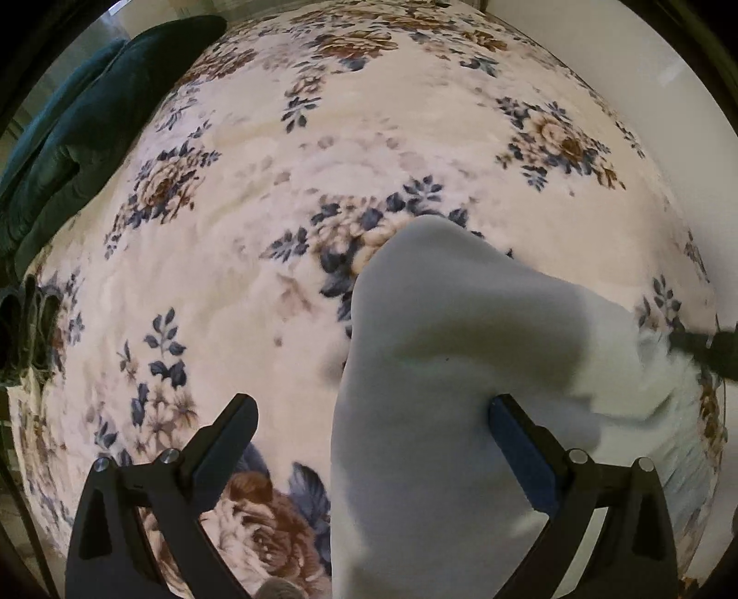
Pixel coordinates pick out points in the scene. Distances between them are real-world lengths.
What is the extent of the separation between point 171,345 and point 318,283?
16.8cm

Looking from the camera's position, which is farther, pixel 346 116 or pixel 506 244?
pixel 346 116

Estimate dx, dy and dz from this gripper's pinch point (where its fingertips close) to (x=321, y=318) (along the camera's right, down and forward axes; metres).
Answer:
(-0.039, -0.029, 0.099)

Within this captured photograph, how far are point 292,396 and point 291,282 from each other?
0.098 metres

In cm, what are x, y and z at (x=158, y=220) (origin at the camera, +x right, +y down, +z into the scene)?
(-28.2, -12.2, 28.7)

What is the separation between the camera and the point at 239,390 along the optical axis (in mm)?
218

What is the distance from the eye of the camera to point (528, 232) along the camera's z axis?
236 millimetres

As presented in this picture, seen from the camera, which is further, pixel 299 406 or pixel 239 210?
pixel 239 210

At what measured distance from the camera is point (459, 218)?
0.799ft

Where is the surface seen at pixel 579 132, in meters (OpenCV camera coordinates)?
(0.313, -0.267, 0.269)

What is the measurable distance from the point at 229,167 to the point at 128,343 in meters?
0.250

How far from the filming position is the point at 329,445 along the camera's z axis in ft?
0.658

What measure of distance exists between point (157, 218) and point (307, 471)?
1.184 feet

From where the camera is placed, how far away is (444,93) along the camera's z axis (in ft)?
0.980

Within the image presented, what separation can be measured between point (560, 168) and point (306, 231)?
0.309 m

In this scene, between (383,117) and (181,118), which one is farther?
(181,118)

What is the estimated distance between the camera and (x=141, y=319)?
0.813ft

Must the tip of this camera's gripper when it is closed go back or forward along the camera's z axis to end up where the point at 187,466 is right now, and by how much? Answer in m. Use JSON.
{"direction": "back", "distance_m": 0.073}

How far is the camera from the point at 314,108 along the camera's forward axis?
30.9 cm

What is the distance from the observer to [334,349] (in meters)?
0.221

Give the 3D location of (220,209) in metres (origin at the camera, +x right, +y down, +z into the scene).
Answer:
(-0.170, -0.116, 0.276)

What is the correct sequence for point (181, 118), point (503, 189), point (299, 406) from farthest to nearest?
point (181, 118)
point (503, 189)
point (299, 406)

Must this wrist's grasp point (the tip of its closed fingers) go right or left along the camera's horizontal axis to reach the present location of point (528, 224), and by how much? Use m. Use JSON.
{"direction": "right", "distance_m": 0.157}

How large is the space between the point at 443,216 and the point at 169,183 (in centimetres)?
38.0

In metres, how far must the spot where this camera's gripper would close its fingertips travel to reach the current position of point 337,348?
0.094

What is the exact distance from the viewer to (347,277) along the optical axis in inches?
9.29

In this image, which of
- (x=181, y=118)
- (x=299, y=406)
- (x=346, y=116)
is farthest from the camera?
(x=181, y=118)
